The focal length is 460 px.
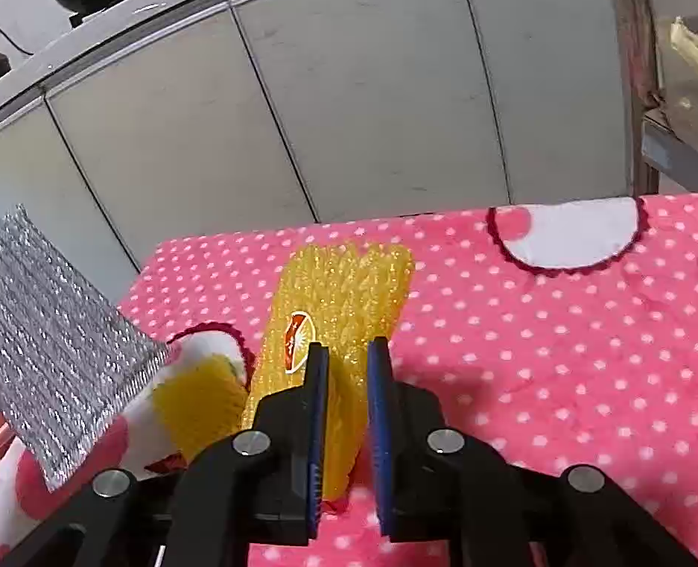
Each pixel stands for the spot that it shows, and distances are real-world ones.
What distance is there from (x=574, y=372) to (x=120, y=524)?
22.2 centimetres

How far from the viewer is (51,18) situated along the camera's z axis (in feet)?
3.28

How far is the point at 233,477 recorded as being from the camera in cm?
7.2

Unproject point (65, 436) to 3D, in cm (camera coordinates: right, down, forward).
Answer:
(-12.5, 7.2, 16.9)

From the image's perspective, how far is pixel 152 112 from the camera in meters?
0.73

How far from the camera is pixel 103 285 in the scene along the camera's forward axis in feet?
3.03

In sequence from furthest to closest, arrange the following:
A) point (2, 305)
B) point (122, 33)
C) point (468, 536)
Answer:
point (122, 33) > point (2, 305) > point (468, 536)

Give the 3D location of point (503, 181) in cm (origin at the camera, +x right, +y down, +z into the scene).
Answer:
(32.1, -20.6, 89.3)

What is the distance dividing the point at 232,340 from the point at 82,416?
15.7 cm

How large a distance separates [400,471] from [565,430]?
0.16 meters

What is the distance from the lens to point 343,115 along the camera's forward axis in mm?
776

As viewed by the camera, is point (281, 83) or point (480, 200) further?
point (480, 200)

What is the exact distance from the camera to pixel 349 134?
2.626ft

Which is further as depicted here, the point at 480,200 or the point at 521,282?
the point at 480,200

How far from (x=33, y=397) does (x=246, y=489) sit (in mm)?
157

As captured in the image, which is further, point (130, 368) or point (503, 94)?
point (503, 94)

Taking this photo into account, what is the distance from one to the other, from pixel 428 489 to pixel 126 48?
0.82 m

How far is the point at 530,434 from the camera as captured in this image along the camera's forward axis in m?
0.20

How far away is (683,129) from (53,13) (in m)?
1.53

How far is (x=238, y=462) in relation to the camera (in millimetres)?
76

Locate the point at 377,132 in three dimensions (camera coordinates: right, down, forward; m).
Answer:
(0.052, -0.273, 0.804)

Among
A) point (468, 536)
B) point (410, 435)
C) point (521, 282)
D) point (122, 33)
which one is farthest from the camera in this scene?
point (122, 33)

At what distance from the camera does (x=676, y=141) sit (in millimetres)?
299
